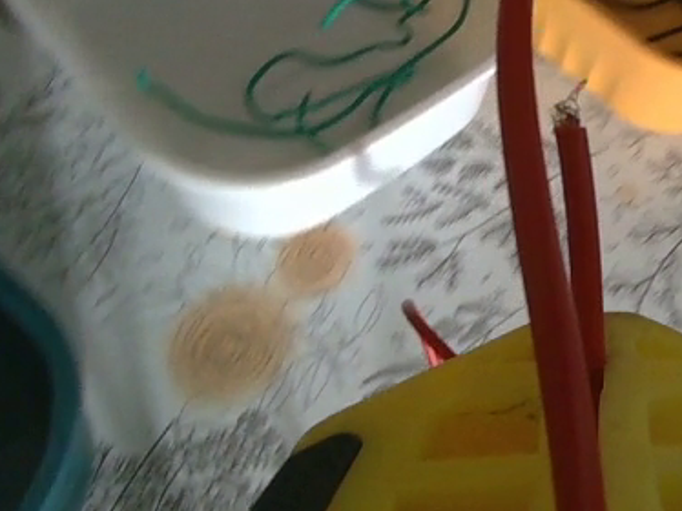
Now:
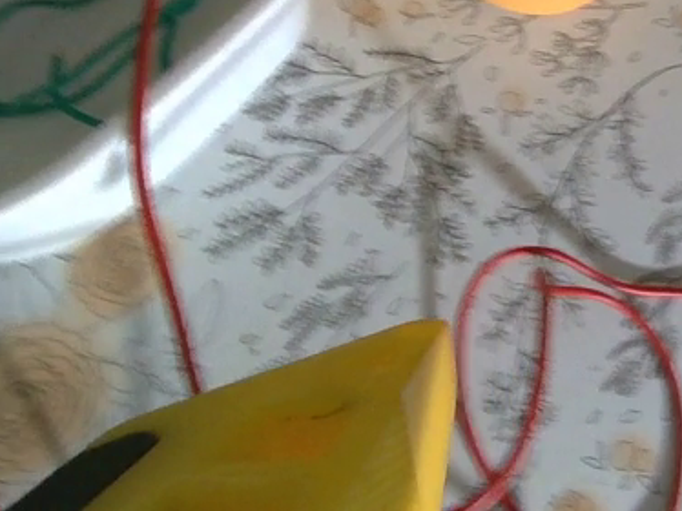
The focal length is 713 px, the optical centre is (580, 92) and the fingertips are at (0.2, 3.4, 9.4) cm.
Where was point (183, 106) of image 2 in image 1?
[381, 150]
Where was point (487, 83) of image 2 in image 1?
[609, 177]
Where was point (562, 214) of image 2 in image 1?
[655, 295]
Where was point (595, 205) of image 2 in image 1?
out of view
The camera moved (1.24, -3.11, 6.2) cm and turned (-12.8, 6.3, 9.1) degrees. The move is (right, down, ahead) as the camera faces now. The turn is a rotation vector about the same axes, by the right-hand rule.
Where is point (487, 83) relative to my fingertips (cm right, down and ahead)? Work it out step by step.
Same point in image 1: (609, 177)
Lens distortion: small
Corrected for the turn = (609, 177) rotated by (12.8, -6.3, -9.1) degrees = (531, 18)
Parallax in y = 18 - 83 = -65 px
Pixels from centre = 18 - 92 = -74 px
Depth = (focal length · move down - pixels from centre · move ahead) / parallax = (713 · (-3.11) - (-74) · 6.2) / (-65) = (-2217.43 - (-458.8)) / (-65) = -1758.63 / (-65) = 27.1 cm
Right of the camera = (x - centre x) · depth / focal length = (487 - 580) · 27.1 / 713 = -3.5 cm
Down from the camera = (y - centre y) · depth / focal length = (83 - 92) · 27.1 / 713 = -0.3 cm
From the fingertips = (right, down, depth) - fingertips = (-3.5, -0.3, 27.1) - (0.2, 3.4, 9.4) = (-3.7, -3.7, 17.7) cm
Is that point where the fingertips would close? no
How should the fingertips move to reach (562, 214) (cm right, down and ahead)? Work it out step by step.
Same point in image 1: (655, 295)
Lens distortion: small
Corrected for the turn = (655, 295) rotated by (12.8, -6.3, -9.1) degrees = (593, 123)
Parallax in y = 123 - 214 = -91 px
Pixels from centre = 123 - 92 = 31 px
Depth = (focal length · move down - pixels from centre · move ahead) / parallax = (713 · (-3.11) - 31 · 6.2) / (-91) = (-2217.43 - 192.2) / (-91) = -2409.63 / (-91) = 26.5 cm
Right of the camera = (x - centre x) · depth / focal length = (562 - 580) · 26.5 / 713 = -0.7 cm
Down from the camera = (y - centre y) · depth / focal length = (214 - 92) · 26.5 / 713 = 4.5 cm
From the fingertips = (right, down, depth) - fingertips = (-0.7, 4.5, 26.5) - (0.2, 3.4, 9.4) = (-0.9, 1.1, 17.1) cm
Is that point where the fingertips would close? no
